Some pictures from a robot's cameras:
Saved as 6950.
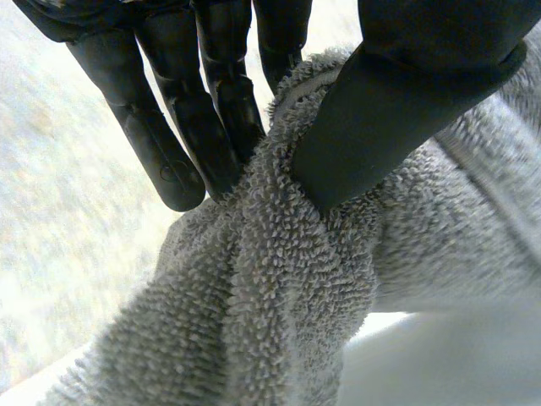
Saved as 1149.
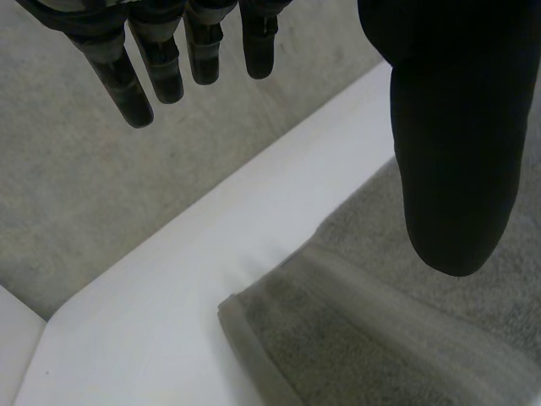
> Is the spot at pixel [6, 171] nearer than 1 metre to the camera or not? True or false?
True.
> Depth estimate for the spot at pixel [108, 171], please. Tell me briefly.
Estimated at 0.59 metres.
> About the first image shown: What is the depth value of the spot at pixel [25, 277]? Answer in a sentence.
The depth is 0.58 metres.
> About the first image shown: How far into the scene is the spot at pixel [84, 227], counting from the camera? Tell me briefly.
Estimated at 0.62 metres.
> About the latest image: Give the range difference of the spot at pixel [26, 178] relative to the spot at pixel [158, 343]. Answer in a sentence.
It's 0.20 metres farther away.
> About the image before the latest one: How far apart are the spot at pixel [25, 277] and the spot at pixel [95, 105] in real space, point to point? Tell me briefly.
About 0.34 metres apart.
